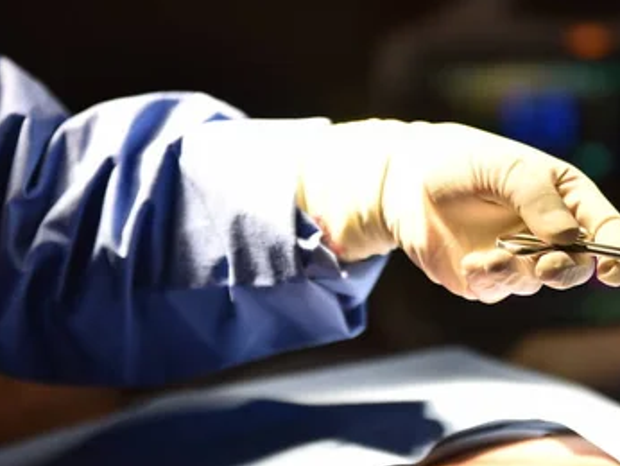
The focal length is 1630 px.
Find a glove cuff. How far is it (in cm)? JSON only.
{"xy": [350, 187], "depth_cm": 93.3}
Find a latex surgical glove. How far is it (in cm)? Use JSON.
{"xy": [456, 207], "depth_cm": 89.8}
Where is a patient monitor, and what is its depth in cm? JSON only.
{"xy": [601, 97], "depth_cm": 116.0}
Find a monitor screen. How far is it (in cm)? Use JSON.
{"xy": [613, 144], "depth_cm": 112.1}
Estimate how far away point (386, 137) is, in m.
0.94
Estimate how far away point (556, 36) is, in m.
1.18
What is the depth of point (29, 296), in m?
0.96
